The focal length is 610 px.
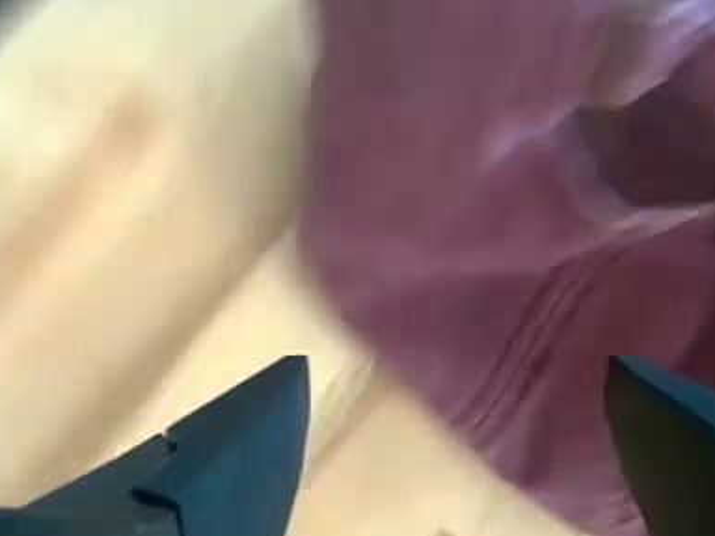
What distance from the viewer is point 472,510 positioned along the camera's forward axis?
6.69 inches

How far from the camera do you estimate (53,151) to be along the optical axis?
0.16 m

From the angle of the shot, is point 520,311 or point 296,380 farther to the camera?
point 520,311

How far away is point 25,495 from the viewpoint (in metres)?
0.15

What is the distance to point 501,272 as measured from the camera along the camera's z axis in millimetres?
161

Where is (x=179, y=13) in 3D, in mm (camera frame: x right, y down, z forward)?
(-48, -69, 170)

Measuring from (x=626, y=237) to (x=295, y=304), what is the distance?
0.09 metres

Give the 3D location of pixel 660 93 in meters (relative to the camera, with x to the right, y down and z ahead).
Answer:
(0.080, -0.046, 0.155)

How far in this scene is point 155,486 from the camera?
0.204ft

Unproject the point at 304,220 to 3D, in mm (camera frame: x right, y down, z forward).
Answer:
(-14, -13, 167)

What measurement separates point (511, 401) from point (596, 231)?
0.05 meters

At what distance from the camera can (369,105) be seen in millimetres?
161

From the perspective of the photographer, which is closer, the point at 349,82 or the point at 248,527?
the point at 248,527

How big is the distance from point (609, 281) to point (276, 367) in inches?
3.91

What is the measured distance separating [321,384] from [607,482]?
83 mm

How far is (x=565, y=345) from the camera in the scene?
0.521 feet

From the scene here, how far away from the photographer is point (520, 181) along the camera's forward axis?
0.16 m

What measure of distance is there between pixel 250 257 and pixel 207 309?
0.02m

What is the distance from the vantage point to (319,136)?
16.6cm

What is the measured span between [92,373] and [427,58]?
11.8cm

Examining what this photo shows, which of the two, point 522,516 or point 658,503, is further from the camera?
point 522,516
